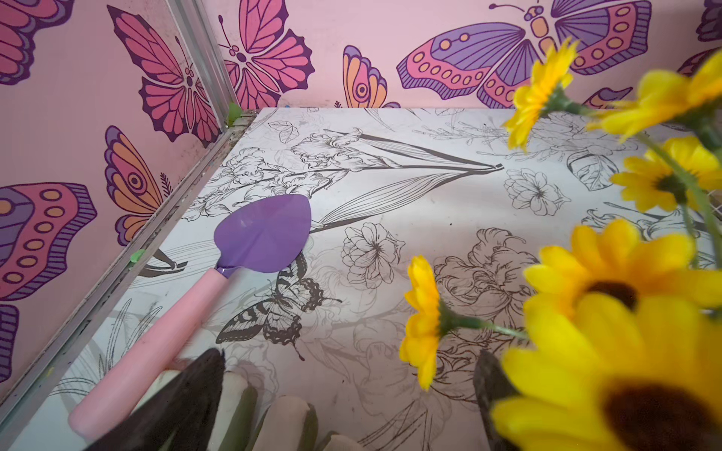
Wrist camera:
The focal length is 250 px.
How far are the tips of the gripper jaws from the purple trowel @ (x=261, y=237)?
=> About 16.0 centimeters
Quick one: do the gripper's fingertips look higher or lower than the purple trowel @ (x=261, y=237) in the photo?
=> Lower
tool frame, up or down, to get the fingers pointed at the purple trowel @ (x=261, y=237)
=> Down
